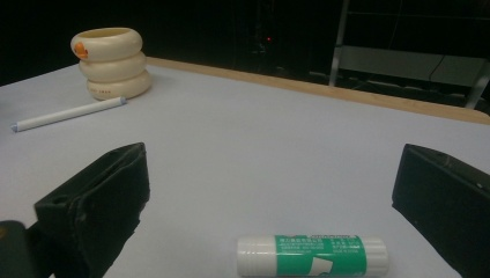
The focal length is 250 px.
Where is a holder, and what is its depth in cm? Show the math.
Location: (111, 64)
Endpoints: (81, 70), (145, 56)
Span in pixels = sqrt((145 - 81)^2 + (70 - 56)^2) = 66 px
True span: about 9.8 cm
Depth = focal length * true span / span in pixels = 250 * 9.8 / 66 = 37.1 cm
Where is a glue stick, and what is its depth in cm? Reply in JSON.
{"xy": [312, 256], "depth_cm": 15.9}
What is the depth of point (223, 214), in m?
0.22
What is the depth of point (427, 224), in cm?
7.7
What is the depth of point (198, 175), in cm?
25.8
